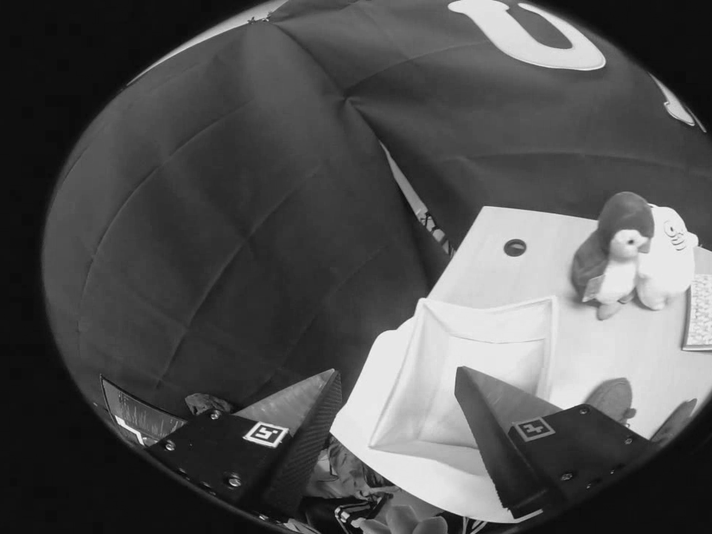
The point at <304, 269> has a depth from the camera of 76.9 cm.
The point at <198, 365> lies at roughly 62.1 cm from the camera.
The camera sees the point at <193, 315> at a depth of 59.2 cm.
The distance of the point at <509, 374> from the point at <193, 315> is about 79.1 cm.
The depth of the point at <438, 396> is 35.7 cm.
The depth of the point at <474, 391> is 10.3 cm.
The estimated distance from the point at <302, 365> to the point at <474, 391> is 87.4 cm.
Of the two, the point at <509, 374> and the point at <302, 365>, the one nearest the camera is the point at <509, 374>.
